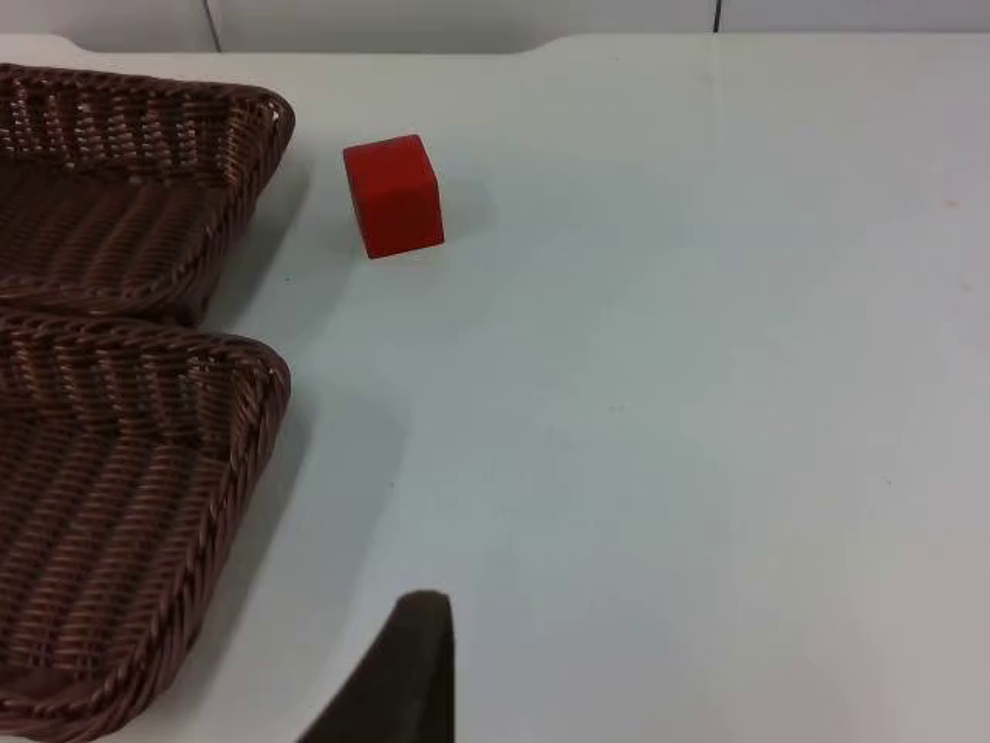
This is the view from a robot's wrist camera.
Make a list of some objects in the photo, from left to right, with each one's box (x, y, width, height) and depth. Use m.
1. brown wicker basket: [0, 311, 289, 430]; 0.478 m
2. brown wicker basket: [0, 65, 294, 260]; 0.612 m
3. red cube: [343, 135, 101, 124]; 0.551 m

